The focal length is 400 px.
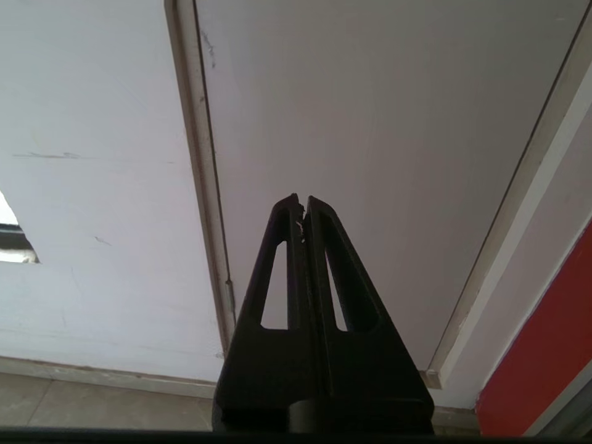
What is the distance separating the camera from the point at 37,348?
1.124 meters

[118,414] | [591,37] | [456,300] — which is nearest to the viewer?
[591,37]

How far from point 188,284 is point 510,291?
66.1 centimetres

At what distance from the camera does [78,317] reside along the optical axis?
1.002 m

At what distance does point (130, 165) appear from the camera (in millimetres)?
689

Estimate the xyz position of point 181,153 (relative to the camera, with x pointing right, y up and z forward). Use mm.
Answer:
(-194, 116, 666)

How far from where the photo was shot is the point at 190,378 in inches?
45.16

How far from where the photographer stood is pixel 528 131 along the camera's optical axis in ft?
2.078

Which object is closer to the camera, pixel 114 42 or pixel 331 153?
pixel 114 42

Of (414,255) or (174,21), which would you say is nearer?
(174,21)

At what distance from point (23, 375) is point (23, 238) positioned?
23.59 inches

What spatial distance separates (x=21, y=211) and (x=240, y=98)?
1.723 feet

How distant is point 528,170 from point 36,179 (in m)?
0.870

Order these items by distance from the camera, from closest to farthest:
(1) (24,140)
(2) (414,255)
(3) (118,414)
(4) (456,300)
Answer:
(1) (24,140)
(2) (414,255)
(4) (456,300)
(3) (118,414)

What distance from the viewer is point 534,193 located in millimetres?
679

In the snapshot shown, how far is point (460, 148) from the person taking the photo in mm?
658

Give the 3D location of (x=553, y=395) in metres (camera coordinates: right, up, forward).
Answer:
(0.455, -0.309, 0.737)

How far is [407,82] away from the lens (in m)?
0.597

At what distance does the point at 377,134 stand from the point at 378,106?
46 millimetres

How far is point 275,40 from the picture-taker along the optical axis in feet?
1.874

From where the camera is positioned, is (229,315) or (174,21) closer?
(174,21)

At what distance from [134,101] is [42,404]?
105.3cm

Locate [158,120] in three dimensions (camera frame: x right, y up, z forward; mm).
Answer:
(-221, 163, 631)
